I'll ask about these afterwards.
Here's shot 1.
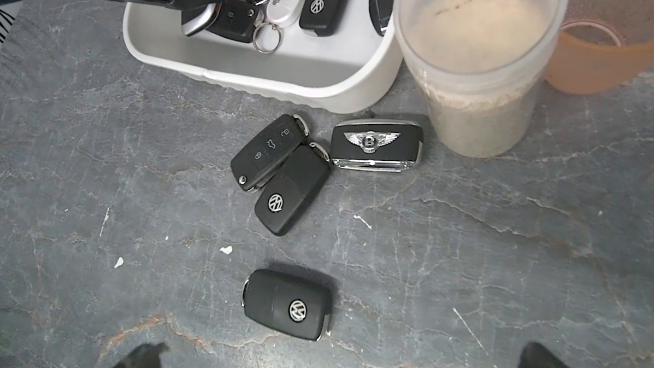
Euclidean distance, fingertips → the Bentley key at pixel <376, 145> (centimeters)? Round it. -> 17 centimeters
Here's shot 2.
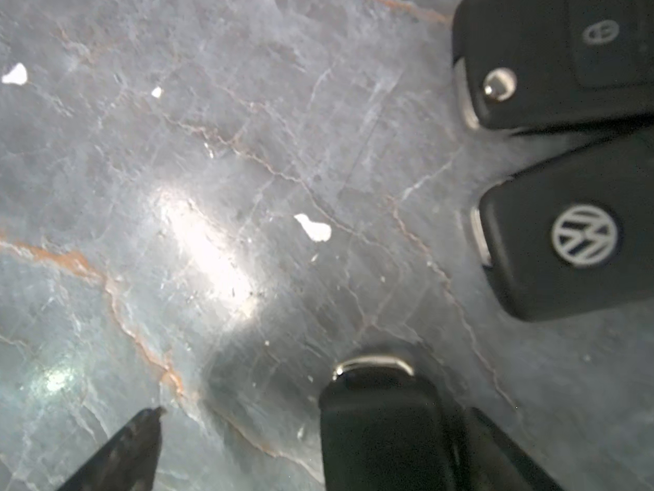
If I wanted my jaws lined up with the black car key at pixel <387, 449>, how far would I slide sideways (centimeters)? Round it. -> Right 2 centimeters
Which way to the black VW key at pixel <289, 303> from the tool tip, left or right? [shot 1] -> Left
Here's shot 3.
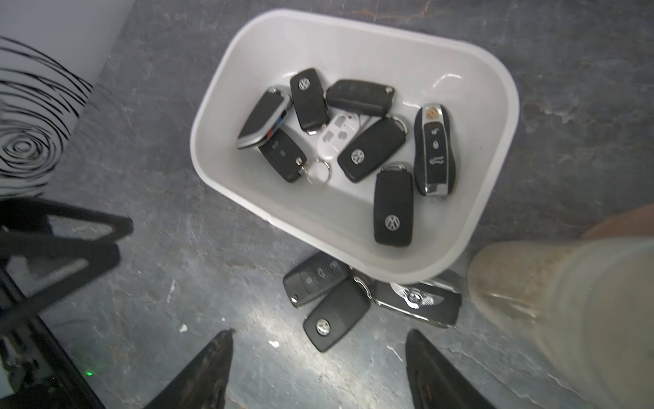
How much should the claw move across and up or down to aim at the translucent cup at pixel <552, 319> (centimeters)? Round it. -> Right 9 centimeters, up 1 centimeter
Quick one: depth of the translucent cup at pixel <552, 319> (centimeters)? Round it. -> 9 centimeters
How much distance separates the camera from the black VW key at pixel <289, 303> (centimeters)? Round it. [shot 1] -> 25 centimeters
